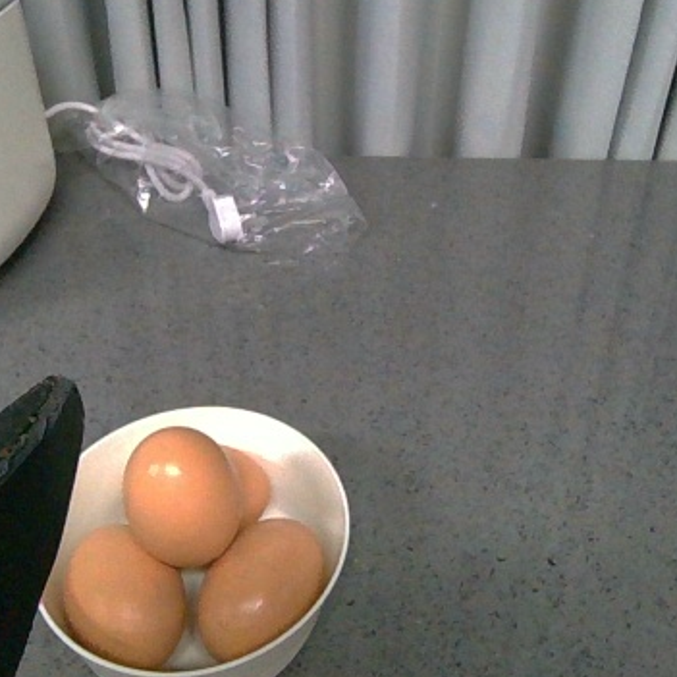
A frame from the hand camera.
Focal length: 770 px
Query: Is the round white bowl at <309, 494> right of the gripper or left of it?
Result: Left.
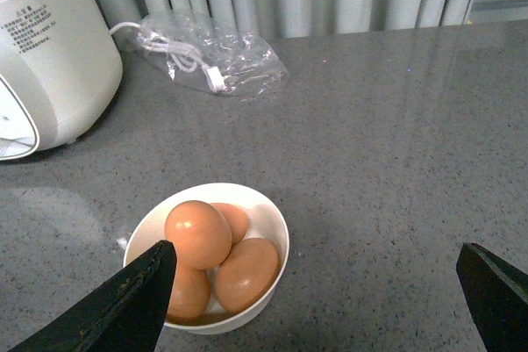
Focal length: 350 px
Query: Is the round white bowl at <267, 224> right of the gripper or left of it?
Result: Left.
